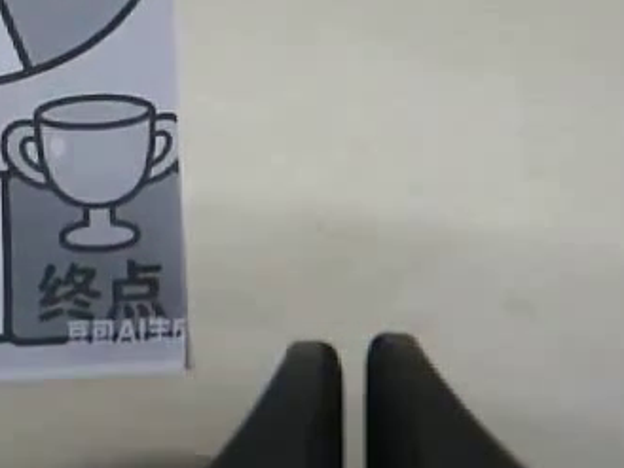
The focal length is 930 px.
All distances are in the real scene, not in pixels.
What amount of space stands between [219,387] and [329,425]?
169mm

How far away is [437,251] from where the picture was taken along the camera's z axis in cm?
25.7

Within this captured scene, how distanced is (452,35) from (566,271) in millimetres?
72

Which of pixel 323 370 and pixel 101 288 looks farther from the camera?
pixel 101 288

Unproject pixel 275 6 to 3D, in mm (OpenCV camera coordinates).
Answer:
(-10, -63, 255)

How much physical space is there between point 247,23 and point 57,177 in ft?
0.22

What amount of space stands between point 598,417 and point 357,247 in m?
0.08

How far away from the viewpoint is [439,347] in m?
0.26

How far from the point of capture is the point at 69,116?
258 millimetres

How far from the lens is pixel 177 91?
25.7cm

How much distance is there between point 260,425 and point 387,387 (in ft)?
0.05

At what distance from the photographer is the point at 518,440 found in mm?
258

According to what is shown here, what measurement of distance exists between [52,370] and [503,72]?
14.9 centimetres

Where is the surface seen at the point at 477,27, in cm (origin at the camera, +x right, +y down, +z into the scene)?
(4.5, -5.7, 25.4)

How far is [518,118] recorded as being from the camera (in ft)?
0.84

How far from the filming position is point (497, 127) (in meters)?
0.26

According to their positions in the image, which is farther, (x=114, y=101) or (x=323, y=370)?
(x=114, y=101)

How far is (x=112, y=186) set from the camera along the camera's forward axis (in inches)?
10.17

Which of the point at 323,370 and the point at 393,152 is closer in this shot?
the point at 323,370

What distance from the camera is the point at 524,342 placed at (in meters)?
0.26

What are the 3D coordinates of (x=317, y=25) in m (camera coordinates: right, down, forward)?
(0.002, -0.058, 0.255)
